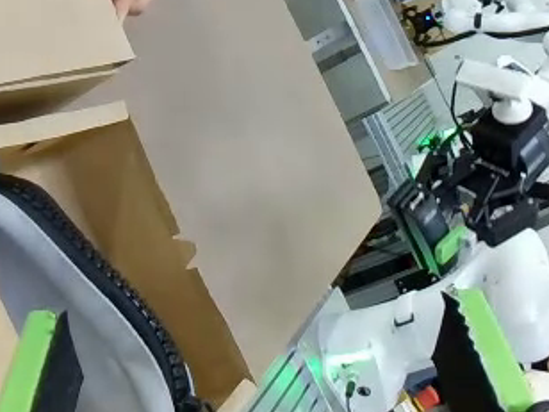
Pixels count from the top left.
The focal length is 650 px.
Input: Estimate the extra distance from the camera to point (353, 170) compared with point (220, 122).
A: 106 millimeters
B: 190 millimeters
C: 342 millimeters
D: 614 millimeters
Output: C: 342 millimeters
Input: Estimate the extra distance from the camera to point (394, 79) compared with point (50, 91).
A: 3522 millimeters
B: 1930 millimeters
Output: B: 1930 millimeters
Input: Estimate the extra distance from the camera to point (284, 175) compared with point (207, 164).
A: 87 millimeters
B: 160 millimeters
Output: B: 160 millimeters
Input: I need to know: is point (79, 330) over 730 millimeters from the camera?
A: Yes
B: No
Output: B: No
